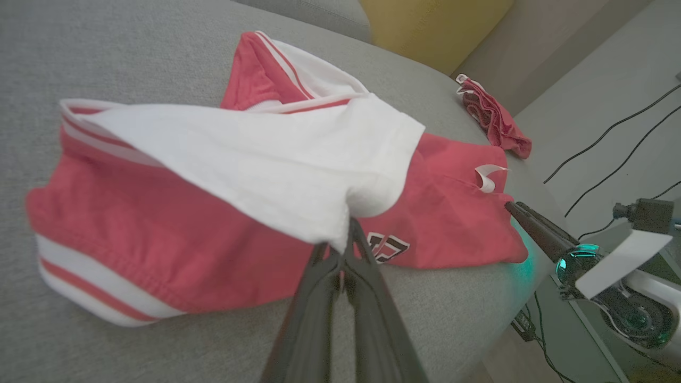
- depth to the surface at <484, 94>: 45.4 cm
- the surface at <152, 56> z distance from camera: 18.3 cm
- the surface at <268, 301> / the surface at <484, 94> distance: 49.5 cm
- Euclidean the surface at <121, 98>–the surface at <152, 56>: 5.2 cm
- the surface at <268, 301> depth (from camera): 13.8 cm
